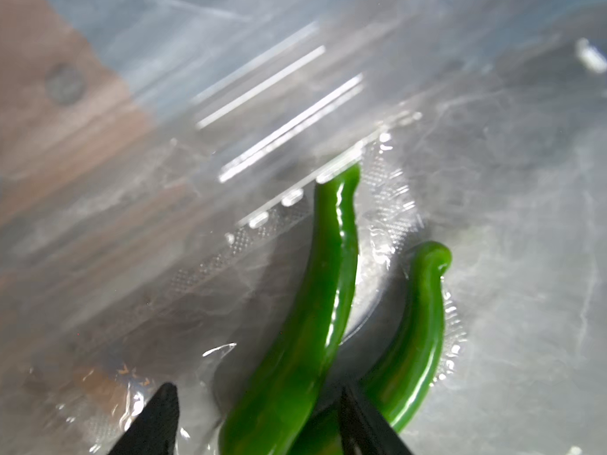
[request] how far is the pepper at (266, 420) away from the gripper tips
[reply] 0.7 cm
